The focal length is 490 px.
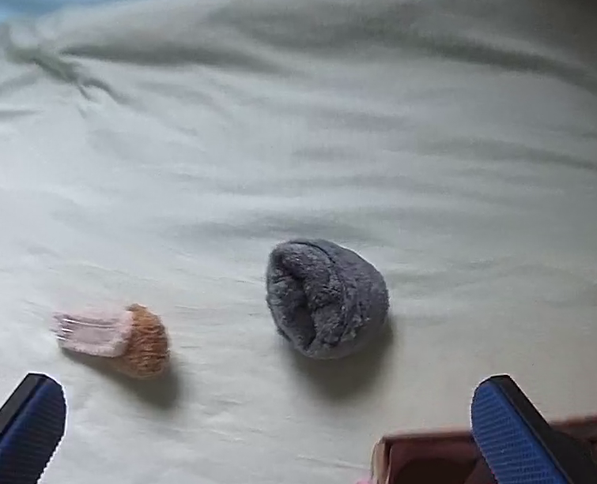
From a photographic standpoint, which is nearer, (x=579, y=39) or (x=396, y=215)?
(x=396, y=215)

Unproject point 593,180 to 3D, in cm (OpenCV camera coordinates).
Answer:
(28.2, -5.8, 40.2)

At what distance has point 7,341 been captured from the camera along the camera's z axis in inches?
14.69

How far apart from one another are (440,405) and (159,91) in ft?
1.33

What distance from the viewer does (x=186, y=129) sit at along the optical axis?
1.516 ft

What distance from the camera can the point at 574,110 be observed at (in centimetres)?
43.8

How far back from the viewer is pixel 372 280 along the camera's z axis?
335 millimetres

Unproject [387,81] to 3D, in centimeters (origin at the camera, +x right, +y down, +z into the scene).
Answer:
(9.1, -16.1, 46.9)

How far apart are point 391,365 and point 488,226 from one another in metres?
0.14

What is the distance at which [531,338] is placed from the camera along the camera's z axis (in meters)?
0.34

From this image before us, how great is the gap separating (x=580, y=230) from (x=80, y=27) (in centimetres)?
59.0

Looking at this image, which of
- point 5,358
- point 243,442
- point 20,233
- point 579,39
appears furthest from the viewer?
point 579,39

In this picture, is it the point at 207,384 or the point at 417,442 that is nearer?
the point at 417,442

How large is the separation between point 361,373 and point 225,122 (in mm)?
268

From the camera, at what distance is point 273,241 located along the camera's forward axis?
0.40 m

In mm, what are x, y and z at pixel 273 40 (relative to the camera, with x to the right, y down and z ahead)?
(-25, -215, 491)

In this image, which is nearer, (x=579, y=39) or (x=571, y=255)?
(x=571, y=255)

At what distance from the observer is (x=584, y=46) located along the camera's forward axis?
468mm

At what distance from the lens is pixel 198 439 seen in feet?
1.09

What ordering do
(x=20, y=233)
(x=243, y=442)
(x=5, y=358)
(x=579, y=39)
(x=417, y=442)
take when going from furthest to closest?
1. (x=579, y=39)
2. (x=20, y=233)
3. (x=5, y=358)
4. (x=243, y=442)
5. (x=417, y=442)

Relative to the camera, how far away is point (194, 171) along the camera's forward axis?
439 millimetres

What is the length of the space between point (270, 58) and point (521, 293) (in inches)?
13.29

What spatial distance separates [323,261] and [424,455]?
5.66 inches
